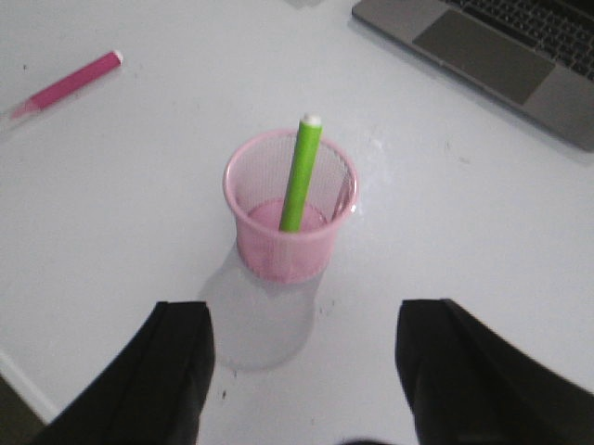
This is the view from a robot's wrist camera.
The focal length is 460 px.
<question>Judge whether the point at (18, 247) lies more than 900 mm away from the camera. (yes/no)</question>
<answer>No.</answer>
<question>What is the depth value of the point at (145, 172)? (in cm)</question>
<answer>41.0 cm.</answer>
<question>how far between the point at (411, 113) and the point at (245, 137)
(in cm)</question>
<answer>17.1 cm.</answer>
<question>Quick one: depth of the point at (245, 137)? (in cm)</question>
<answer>43.8 cm.</answer>
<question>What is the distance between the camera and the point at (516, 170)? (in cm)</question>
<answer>44.0 cm.</answer>
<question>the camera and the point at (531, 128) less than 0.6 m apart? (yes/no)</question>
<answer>Yes.</answer>
